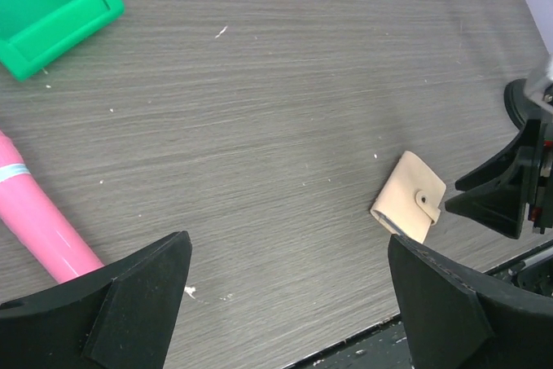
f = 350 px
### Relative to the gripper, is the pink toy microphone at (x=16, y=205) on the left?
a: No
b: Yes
b

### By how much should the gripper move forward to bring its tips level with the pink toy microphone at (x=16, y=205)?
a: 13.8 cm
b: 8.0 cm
b

